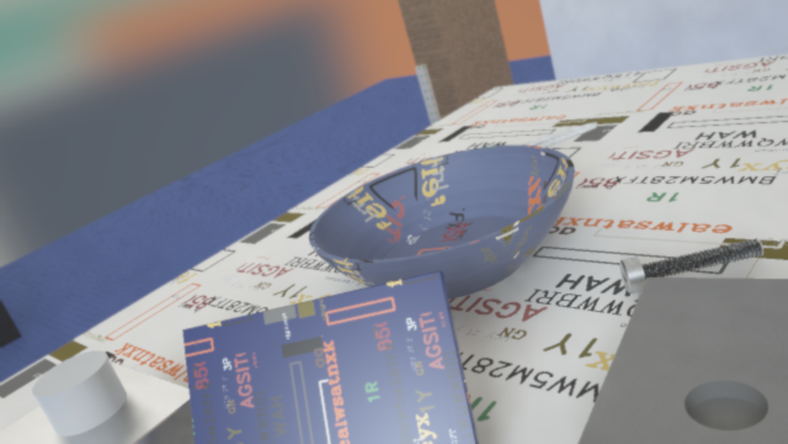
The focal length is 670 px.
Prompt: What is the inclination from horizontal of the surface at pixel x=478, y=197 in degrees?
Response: 48

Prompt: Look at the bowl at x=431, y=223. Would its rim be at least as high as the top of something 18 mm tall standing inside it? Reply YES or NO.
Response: YES

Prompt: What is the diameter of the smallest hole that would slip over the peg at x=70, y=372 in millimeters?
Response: 29

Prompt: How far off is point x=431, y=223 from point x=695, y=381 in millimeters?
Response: 228

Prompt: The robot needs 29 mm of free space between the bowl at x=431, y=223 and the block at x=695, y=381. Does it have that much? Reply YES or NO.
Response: YES

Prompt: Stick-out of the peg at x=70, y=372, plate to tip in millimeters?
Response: 19

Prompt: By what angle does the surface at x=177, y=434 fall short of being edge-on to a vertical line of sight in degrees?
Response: 0

